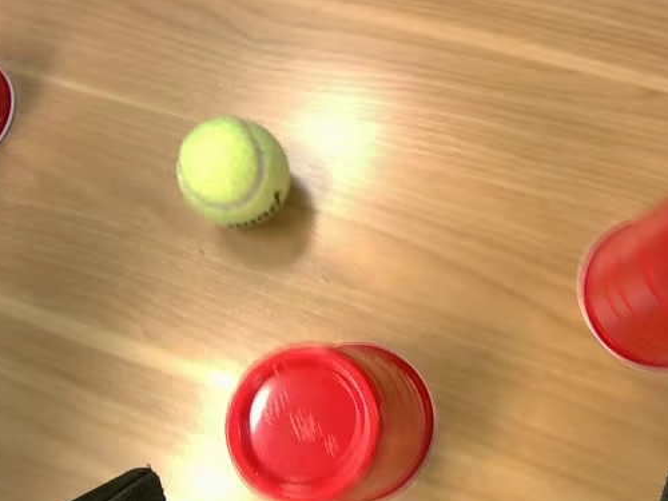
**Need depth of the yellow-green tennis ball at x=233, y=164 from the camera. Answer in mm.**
289 mm.

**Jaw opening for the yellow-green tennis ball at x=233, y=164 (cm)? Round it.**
6 cm.

